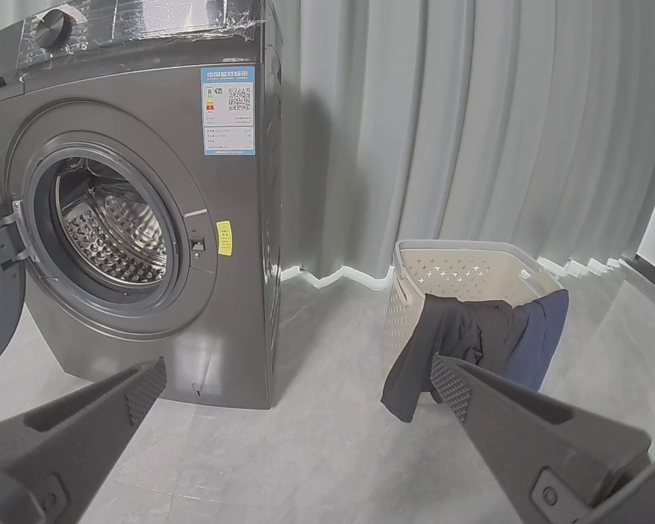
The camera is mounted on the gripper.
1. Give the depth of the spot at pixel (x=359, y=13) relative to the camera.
655 mm.
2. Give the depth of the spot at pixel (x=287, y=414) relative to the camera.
657 mm.
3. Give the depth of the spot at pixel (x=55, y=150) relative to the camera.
292 mm.
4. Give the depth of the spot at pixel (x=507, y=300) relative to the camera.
748 mm.
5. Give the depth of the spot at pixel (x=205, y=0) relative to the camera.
221 mm.
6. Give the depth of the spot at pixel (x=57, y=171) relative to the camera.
351 mm.
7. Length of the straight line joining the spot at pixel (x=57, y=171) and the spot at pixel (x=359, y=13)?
886 mm.
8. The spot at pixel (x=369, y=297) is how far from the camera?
1076 mm.
